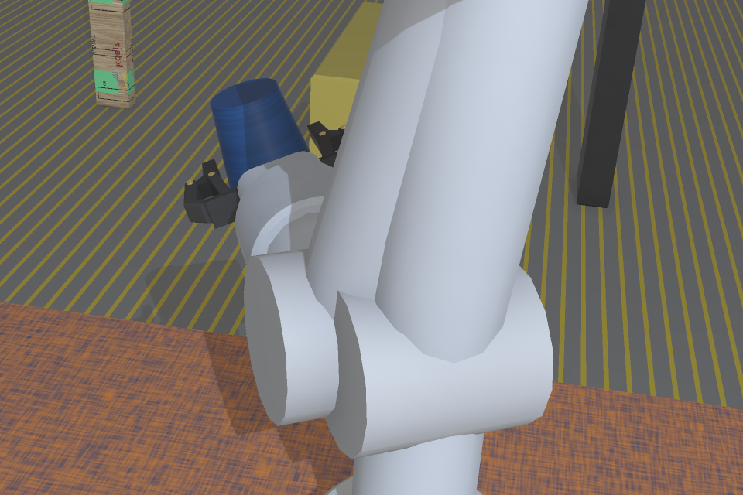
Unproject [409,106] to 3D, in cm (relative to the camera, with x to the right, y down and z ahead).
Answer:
(1.3, -5.0, 36.6)

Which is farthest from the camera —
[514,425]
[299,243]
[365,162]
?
[299,243]

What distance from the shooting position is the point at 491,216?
38.2 cm

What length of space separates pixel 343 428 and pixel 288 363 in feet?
0.131

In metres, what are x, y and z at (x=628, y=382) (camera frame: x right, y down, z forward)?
(0.444, 0.234, 1.803)

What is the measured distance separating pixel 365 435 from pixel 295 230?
13.8 centimetres

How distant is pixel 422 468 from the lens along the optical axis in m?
0.460

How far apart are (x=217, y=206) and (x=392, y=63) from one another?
0.972ft

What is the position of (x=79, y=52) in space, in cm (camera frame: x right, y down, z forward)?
(-88.2, -59.0, 314.5)

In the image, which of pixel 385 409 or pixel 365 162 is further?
pixel 385 409

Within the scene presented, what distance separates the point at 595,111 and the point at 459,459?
75.61 inches

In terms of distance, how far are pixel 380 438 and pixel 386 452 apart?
33 mm

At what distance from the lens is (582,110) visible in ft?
9.633

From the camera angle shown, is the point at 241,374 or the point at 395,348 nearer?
the point at 395,348

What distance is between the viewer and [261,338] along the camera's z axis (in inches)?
18.97

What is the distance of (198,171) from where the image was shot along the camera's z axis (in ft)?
8.061

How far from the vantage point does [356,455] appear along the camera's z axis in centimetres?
44.2

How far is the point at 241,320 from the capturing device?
191.0 cm

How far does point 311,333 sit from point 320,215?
5.1 cm

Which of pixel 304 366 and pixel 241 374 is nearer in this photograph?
pixel 304 366

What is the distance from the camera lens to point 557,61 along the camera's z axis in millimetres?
349

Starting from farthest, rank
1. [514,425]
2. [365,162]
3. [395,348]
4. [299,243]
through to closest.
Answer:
1. [299,243]
2. [514,425]
3. [395,348]
4. [365,162]

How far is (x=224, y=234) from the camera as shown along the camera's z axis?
219.2cm
